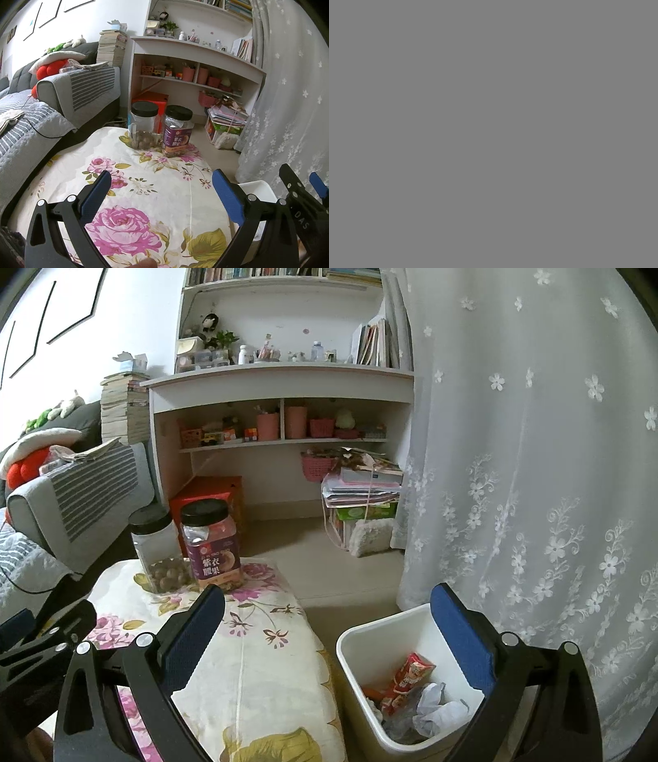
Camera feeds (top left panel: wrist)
Depth reading at the floral tablecloth at (144, 185)? Around 0.337 meters.
Which is nearer to us in this shot, the grey sofa at (61, 93) or the spot at (224, 137)? The grey sofa at (61, 93), it seems.
Is the spot at (202, 164) in front of the spot at (119, 177), as seen from the camera? (Y/N) N
Estimate the distance from the camera to the spot at (175, 91). Maybe 1.194 meters.
ok so the spot at (69, 74) and the spot at (177, 191), which one is further away from the camera in this shot The spot at (69, 74), it's more distant.
